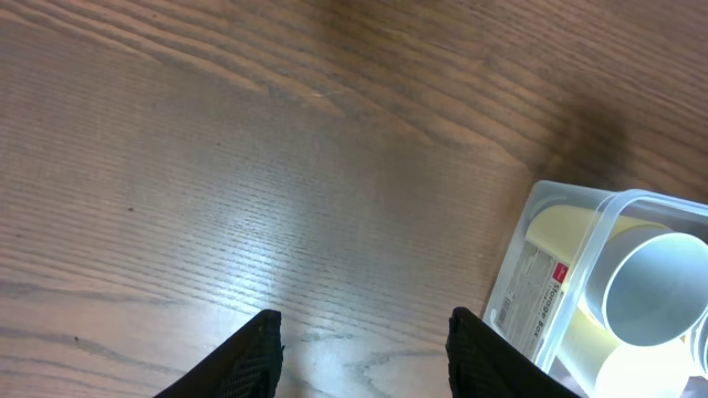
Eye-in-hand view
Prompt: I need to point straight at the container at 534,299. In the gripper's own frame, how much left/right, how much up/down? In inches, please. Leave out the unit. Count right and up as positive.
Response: (5.0, -4.0)

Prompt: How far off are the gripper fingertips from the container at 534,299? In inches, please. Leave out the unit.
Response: 8.1

